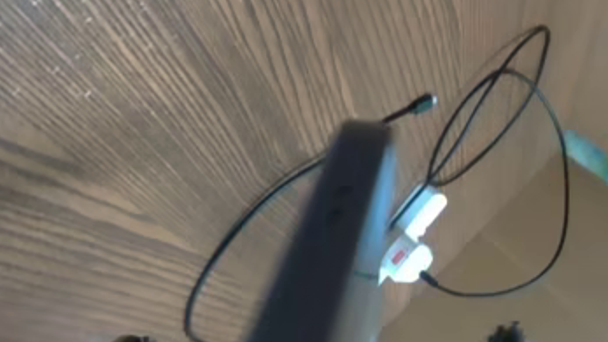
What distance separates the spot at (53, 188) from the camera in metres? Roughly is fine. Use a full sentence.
The spot at (53, 188) lies at roughly 0.29 m from the camera.

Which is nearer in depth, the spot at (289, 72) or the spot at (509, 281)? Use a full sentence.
The nearer to the camera, of the spot at (289, 72) and the spot at (509, 281), is the spot at (289, 72).

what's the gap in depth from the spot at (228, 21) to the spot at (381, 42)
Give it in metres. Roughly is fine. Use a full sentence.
The range offset of the spot at (381, 42) beyond the spot at (228, 21) is 0.11 m.

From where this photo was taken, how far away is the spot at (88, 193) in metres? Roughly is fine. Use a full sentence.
The spot at (88, 193) appears at a camera distance of 0.31 m.

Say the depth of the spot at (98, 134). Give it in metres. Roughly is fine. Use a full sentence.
Along the camera's viewing axis, the spot at (98, 134) is 0.29 m out.

